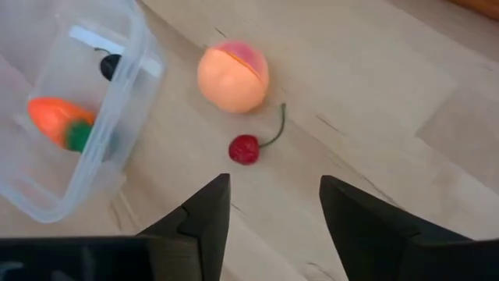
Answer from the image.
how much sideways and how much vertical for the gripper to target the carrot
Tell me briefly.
16.8 cm left and 0.0 cm up.
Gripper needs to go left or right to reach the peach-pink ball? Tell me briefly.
left
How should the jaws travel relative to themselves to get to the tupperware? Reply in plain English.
To get to the tupperware: 9.9 cm left, 2.1 cm up and 7.3 cm forward.
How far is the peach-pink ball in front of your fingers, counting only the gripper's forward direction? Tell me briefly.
That'd be 8.2 cm.
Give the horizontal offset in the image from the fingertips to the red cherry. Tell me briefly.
From here, 1.5 cm left.
